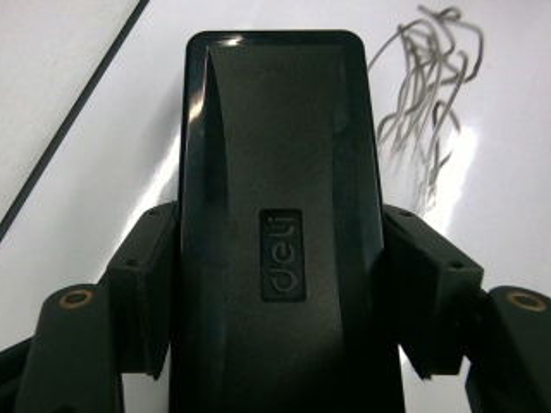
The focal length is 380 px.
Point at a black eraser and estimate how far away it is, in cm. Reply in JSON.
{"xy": [278, 214], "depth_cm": 8.0}
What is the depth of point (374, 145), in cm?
8.5
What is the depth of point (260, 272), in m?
0.076
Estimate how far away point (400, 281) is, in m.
0.074
